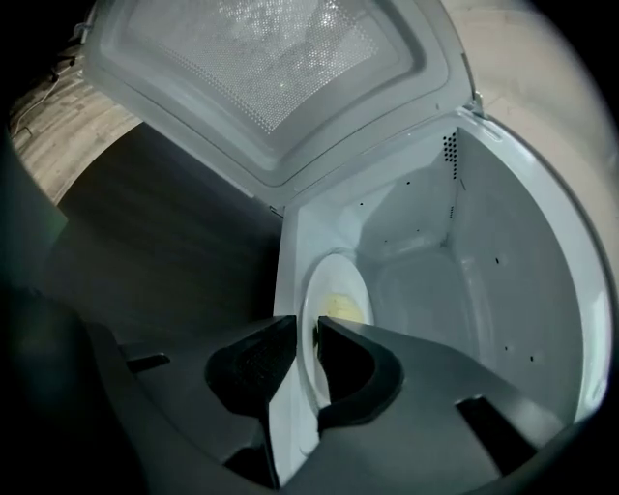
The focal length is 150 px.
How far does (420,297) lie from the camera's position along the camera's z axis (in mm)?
245

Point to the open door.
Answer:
(260, 67)

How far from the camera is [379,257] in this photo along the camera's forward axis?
0.304 meters

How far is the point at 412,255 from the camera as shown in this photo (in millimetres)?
270

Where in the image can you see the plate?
[328, 281]

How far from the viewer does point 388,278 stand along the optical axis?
0.981 feet

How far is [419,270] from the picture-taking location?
26.0 centimetres
